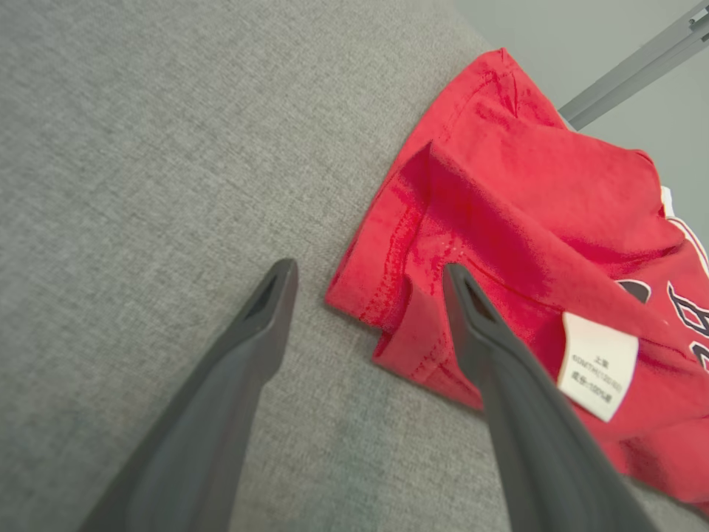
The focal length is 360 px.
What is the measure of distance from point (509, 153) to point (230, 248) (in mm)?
149

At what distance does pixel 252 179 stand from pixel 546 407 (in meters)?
0.096

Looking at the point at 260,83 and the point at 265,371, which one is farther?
the point at 260,83

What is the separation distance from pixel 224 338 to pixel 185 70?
0.294ft

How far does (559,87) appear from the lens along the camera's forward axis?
1.821 ft

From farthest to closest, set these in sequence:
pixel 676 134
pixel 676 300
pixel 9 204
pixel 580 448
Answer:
pixel 676 134 → pixel 676 300 → pixel 9 204 → pixel 580 448

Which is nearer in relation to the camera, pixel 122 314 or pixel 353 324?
pixel 122 314

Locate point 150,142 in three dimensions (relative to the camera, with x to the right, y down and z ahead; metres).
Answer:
(-0.057, -0.035, 0.100)

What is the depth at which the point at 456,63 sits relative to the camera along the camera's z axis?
0.211 m

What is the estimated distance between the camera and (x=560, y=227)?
6.47 inches

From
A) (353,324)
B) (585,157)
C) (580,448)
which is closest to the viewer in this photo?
(580,448)

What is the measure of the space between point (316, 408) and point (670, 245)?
9.41 inches

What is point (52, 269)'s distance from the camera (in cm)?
8.0

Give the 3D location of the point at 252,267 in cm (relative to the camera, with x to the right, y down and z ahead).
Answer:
(-2.8, 0.0, 10.2)

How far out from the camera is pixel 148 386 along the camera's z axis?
8.3 centimetres

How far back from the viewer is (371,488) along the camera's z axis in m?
0.100

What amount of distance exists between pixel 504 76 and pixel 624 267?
12.7 centimetres

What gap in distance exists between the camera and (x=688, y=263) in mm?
233

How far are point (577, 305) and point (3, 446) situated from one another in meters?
0.158

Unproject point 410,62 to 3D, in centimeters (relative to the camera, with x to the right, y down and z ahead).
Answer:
(2.9, -10.6, 18.2)

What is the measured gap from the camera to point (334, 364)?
0.105 meters

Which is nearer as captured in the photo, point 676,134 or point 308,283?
point 308,283

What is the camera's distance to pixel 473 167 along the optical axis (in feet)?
0.539
